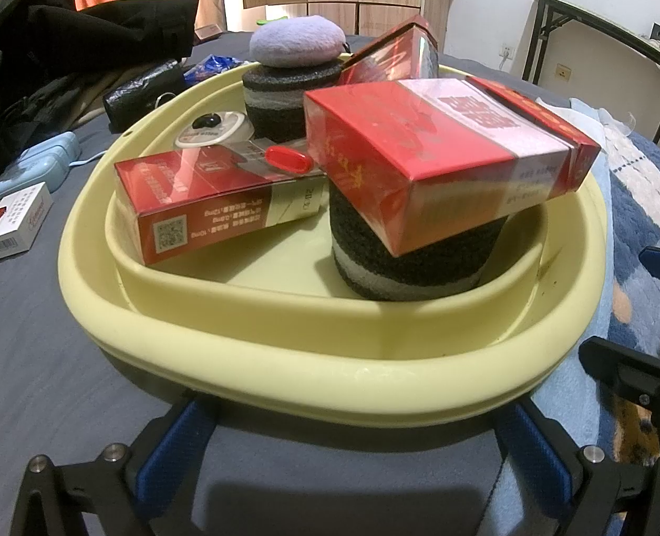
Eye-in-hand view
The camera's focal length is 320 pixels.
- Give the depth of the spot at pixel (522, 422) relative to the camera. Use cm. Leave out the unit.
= 7.7
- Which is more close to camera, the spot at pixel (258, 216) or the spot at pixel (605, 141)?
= spot at pixel (258, 216)
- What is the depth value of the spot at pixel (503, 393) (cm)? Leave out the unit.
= 6.9
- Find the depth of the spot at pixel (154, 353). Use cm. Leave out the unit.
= 7.8
